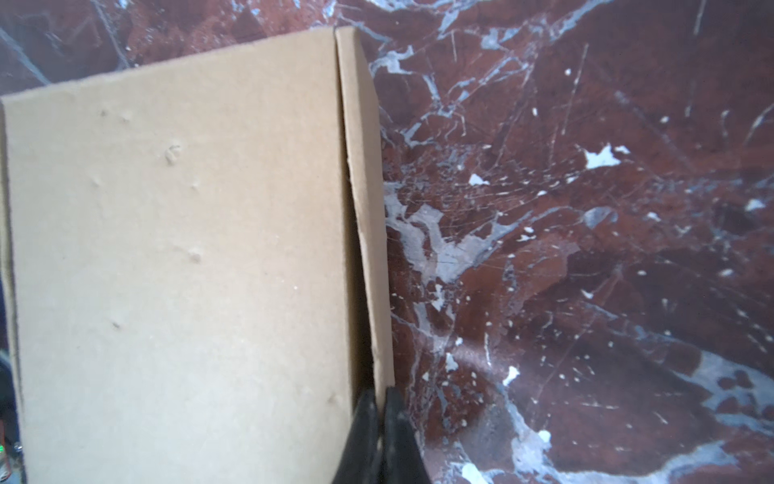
Operator: Left or right: where is the cardboard box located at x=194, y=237 relative to the jaws?
Robot: left
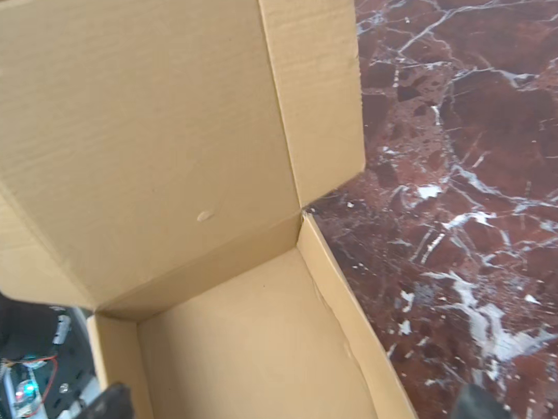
Operator: Left or right: where is the cardboard box located at x=106, y=83 relative to the jaws?
Robot: left
